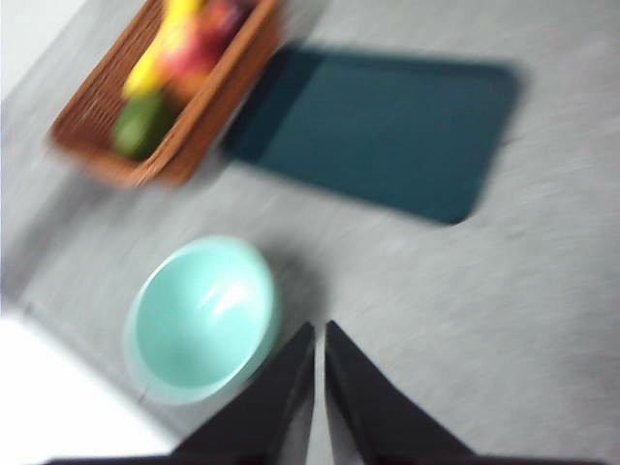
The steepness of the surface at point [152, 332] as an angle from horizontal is 73°.
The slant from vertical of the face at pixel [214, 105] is 27°.
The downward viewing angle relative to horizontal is 56°.
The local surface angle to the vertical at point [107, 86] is 16°.
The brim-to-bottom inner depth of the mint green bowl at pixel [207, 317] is 5.5 cm.
